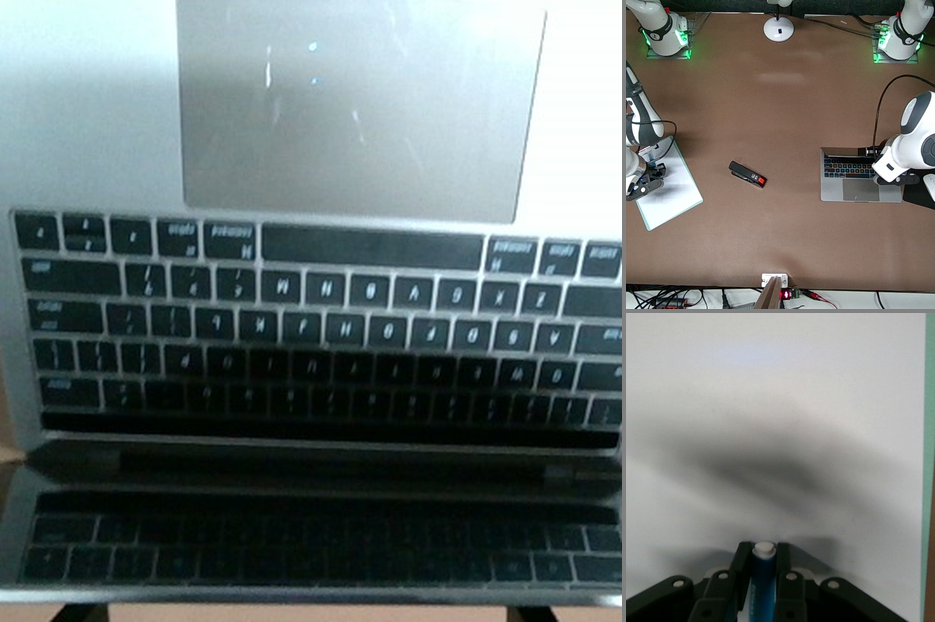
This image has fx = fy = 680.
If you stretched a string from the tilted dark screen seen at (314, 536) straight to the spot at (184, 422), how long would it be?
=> roughly 4.8 in
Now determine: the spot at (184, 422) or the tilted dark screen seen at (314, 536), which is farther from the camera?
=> The spot at (184, 422), I'd say.
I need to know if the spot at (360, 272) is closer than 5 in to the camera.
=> no
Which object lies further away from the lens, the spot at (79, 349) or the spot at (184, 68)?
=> The spot at (79, 349), it's more distant.
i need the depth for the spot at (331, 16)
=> The depth is 9.9 in.
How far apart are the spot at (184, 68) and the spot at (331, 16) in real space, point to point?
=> Estimated: 2.3 in.
